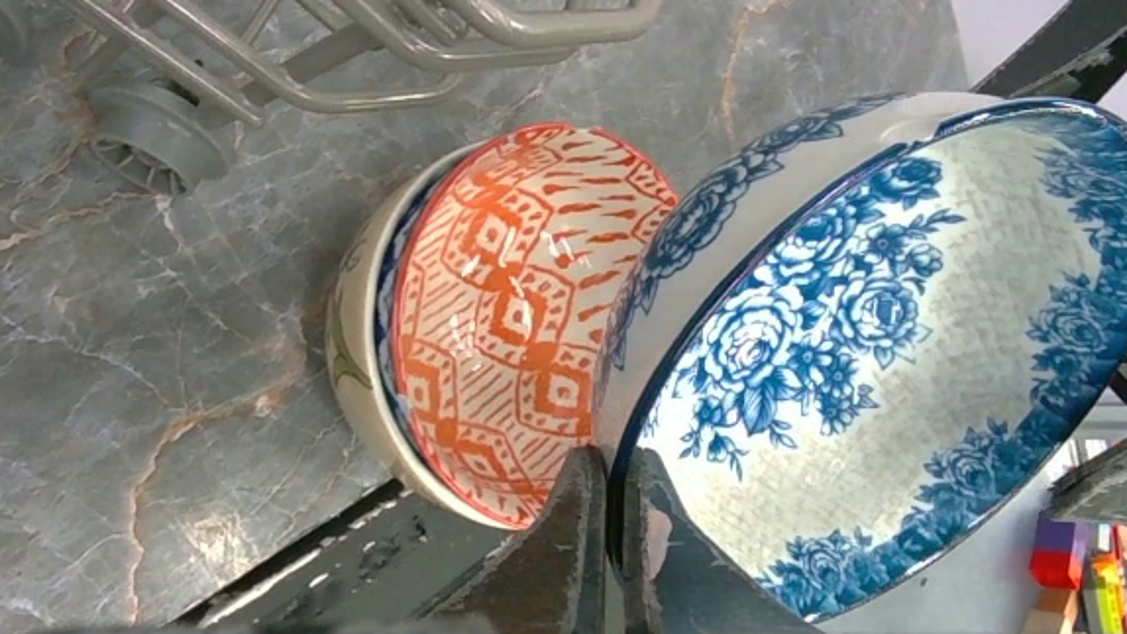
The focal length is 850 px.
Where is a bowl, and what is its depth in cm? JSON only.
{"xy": [548, 209], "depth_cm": 24.2}
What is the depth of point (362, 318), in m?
0.217
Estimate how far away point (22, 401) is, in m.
0.215
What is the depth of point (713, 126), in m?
0.431
